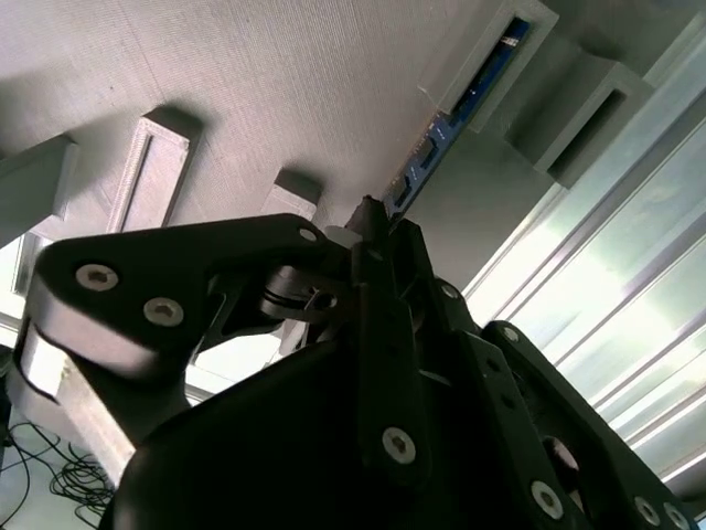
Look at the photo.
Measured from the camera, the point at (188,276) is 3 inches away.
With the point at (352,290) set to zero depth, the point at (456,258) sits at 3 inches.
From the camera's viewpoint, the farther of the ram stick seen at (427,151) and the point at (86,251) is the ram stick seen at (427,151).
Out of the point at (97,315) and the point at (49,144), the one further from the camera is the point at (49,144).
Seen from the camera, the point at (439,448) lies at a depth of 3 inches.
Measured in 3D, the distance from the point at (86,251) to the ram stick seen at (427,151) is 4 inches.
